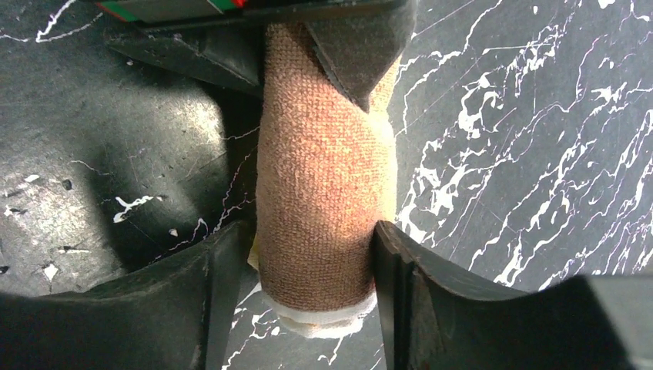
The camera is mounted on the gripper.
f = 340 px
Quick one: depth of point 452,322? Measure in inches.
Estimated at 2.6 inches.

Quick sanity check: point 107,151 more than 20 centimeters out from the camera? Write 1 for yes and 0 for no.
0

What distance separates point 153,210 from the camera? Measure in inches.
Roughly 5.3 inches from the viewpoint.

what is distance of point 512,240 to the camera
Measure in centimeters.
The camera is 25.8 centimeters from point 512,240.

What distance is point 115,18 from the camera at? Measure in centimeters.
Estimated at 11.8 centimeters.

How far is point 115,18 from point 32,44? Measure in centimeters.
About 2.7 centimeters, straight-line.

